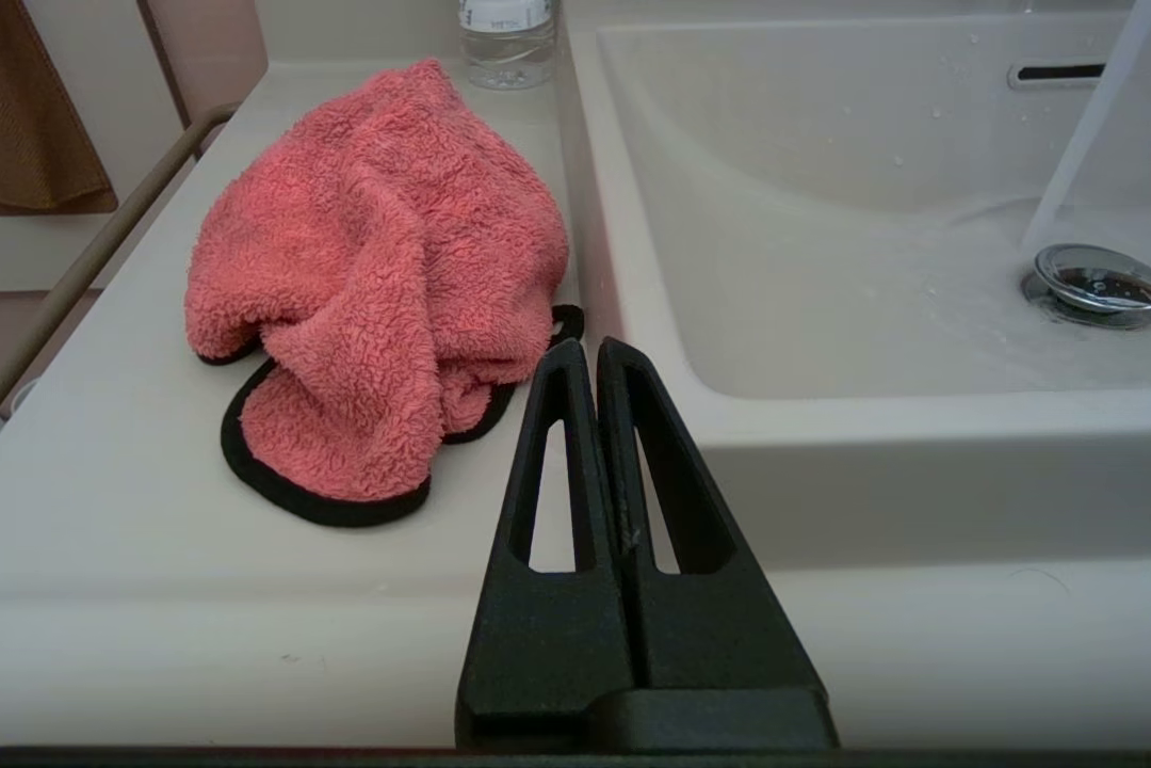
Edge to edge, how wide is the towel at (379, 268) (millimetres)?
143 mm
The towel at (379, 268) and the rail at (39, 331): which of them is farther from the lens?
the rail
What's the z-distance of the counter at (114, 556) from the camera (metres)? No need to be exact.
0.21 m
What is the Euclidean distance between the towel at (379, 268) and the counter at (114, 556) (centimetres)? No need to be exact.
12 cm
